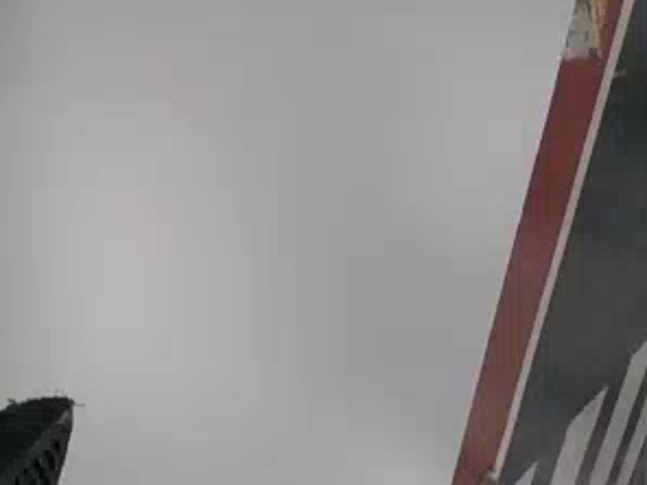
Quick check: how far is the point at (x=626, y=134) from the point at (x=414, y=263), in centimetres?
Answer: about 336.0 centimetres
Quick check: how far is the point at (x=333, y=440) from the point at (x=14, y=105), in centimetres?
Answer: about 32.5 centimetres
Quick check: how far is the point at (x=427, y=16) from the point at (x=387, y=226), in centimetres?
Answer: about 11.9 centimetres
